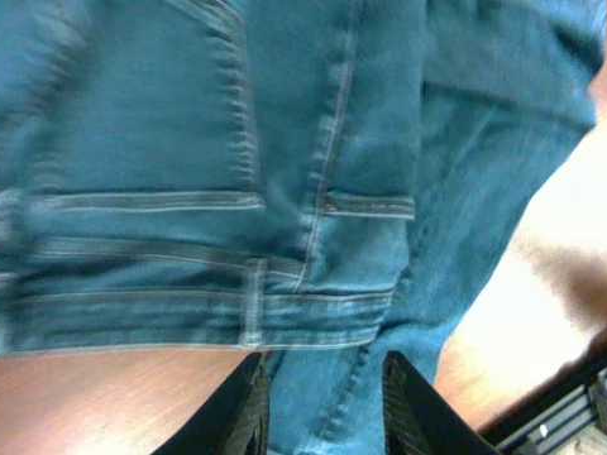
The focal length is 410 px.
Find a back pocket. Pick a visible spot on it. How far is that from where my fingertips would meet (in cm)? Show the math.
Where the fingertips would meet: at (324, 373), depth ~ 9.5 cm
Back pocket: at (148, 149), depth ~ 28.2 cm
Forward = object depth - fingertip depth = 28.2 - 9.5 = 18.7 cm
Right of the fingertips ~ -12.3 cm
Down from the fingertips ~ -8.8 cm
Straight-line distance = sqrt(forward**2 + right**2 + down**2) = sqrt(18.7**2 + (-12.3)**2 + (-8.8)**2) = 24.1 cm
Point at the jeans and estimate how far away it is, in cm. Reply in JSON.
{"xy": [506, 105], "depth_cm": 34.2}
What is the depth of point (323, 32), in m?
0.292
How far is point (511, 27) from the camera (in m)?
0.331
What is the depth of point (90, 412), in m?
0.330
